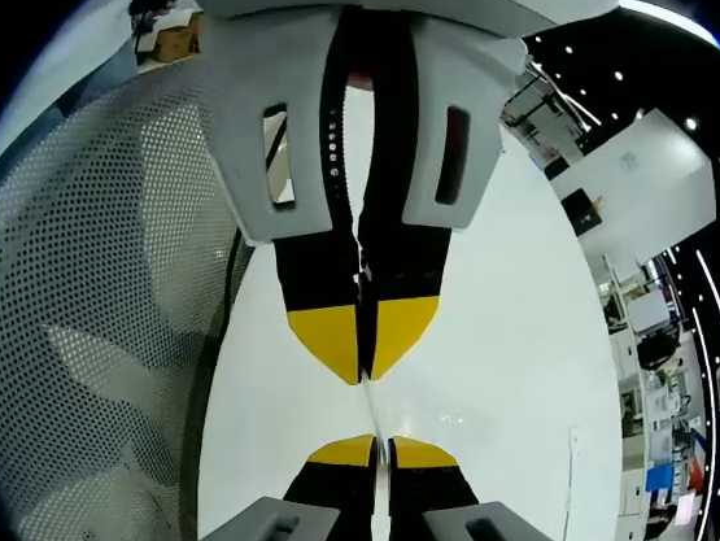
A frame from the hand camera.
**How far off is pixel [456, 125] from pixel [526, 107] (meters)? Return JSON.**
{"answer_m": 5.541}

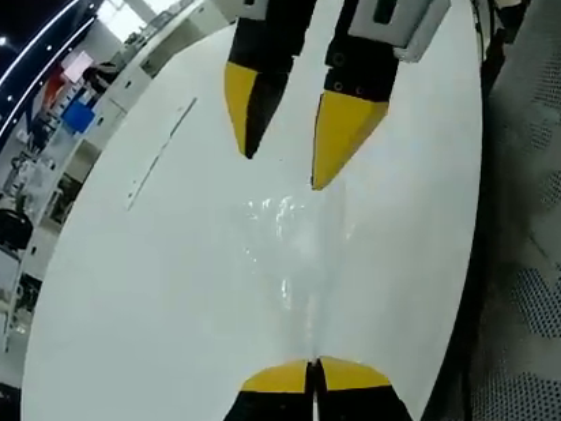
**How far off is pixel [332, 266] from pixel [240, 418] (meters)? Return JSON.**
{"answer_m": 0.198}

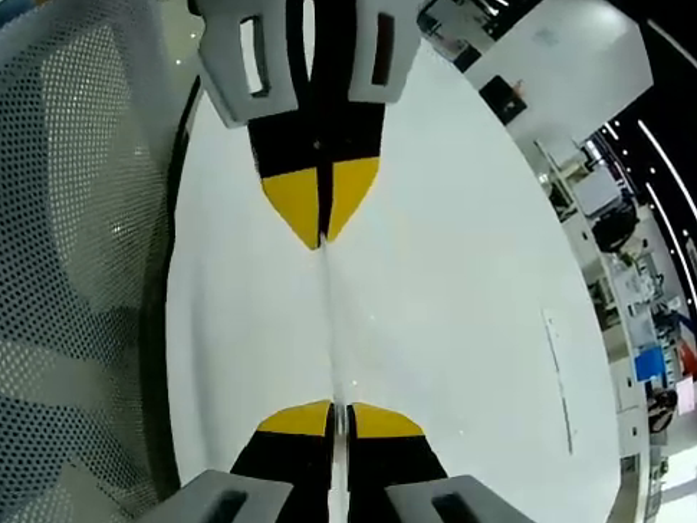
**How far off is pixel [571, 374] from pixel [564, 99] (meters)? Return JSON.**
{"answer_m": 2.325}

